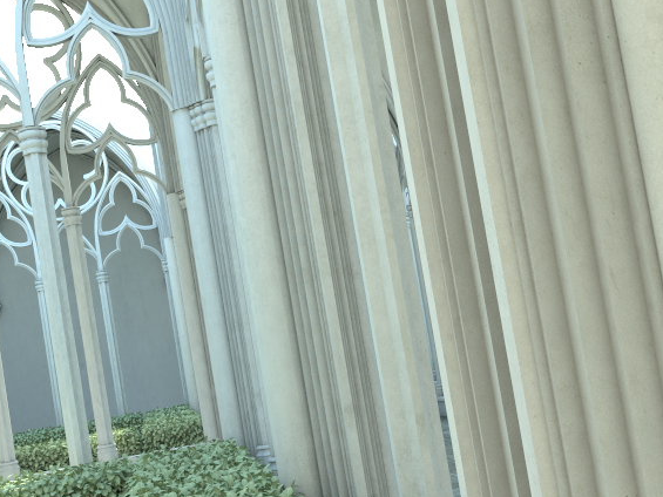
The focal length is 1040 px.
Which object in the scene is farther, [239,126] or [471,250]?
[239,126]

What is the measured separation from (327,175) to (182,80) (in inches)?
198

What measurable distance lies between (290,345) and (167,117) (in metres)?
9.75

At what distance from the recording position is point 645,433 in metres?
1.49

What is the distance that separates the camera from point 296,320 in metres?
5.26

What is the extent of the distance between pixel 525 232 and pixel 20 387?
2601 cm

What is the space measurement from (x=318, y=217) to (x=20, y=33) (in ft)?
19.0

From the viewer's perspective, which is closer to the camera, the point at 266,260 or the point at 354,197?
the point at 354,197

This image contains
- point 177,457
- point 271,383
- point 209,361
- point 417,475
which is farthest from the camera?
point 209,361

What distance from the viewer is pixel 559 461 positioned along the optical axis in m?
1.55

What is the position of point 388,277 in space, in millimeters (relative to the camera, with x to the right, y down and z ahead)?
(208, 104, 3751)

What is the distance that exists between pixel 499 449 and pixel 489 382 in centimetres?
13

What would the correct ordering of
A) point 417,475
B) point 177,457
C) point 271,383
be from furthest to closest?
point 177,457 > point 271,383 > point 417,475

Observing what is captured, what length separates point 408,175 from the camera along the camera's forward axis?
2048 mm

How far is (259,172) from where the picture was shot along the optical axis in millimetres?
5357

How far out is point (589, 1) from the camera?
1559mm

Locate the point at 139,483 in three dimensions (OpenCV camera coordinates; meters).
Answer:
(-1.19, 1.46, 6.43)

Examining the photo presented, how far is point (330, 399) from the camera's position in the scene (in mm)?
5145

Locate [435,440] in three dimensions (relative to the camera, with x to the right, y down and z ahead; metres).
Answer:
(0.38, 0.70, 3.75)

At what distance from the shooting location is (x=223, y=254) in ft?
32.2

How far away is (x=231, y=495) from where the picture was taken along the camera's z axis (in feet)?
16.6

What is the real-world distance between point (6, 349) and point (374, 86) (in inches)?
943
